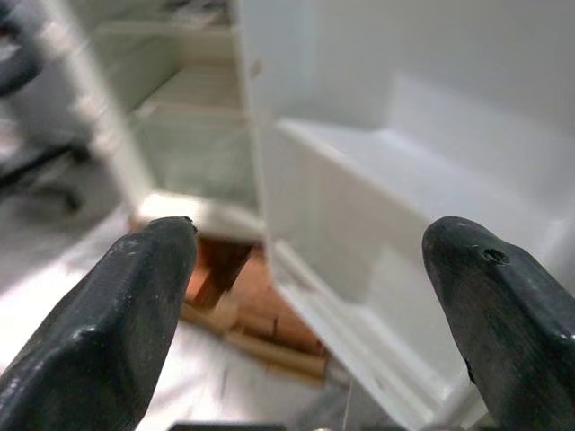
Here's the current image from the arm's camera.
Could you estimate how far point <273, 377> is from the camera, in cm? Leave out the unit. 81.1
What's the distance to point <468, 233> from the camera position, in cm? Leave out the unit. 8.6
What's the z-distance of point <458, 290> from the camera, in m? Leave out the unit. 0.083
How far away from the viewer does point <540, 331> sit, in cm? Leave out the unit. 5.9
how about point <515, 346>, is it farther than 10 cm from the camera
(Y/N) N
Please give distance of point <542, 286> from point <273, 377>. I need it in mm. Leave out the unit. 828
